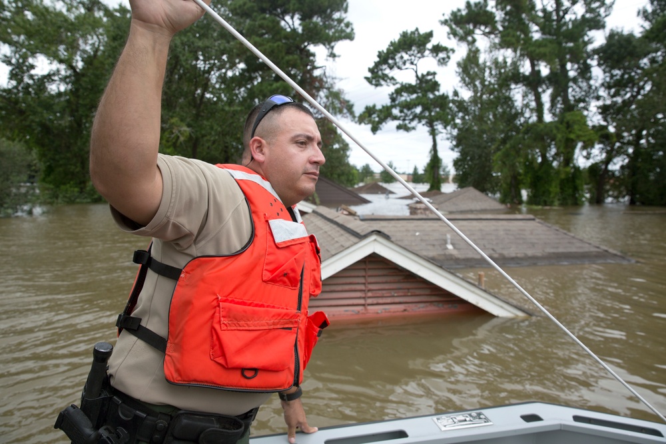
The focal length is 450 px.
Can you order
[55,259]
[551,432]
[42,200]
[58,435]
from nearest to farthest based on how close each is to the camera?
1. [551,432]
2. [58,435]
3. [55,259]
4. [42,200]

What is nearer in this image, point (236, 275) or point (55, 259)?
point (236, 275)

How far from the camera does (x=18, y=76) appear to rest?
106 feet

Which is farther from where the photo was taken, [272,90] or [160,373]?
[272,90]

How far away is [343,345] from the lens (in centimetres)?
630

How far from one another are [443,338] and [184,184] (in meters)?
5.91

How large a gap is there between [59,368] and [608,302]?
9.24m

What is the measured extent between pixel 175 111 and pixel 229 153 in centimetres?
442

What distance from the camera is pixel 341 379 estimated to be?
213 inches

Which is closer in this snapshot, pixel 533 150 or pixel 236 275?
pixel 236 275

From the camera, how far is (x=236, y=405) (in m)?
1.58

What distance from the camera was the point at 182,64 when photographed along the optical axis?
2728cm

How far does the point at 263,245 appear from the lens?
1529 millimetres

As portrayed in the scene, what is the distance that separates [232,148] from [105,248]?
59.7ft

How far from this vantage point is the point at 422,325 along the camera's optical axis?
6938 mm

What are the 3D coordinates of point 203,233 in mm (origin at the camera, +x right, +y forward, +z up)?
(-410, 1422, -36)

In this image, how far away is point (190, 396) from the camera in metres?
1.51

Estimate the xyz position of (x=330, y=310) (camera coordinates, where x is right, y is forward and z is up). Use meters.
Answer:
(-0.04, 6.95, -1.37)

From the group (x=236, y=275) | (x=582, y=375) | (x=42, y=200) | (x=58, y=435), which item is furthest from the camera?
(x=42, y=200)

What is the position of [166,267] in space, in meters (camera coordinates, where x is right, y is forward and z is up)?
(-0.56, 1.50, -0.15)

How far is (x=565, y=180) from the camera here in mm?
34438

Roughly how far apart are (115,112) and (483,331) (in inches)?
264

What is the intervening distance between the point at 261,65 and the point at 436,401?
1042 inches
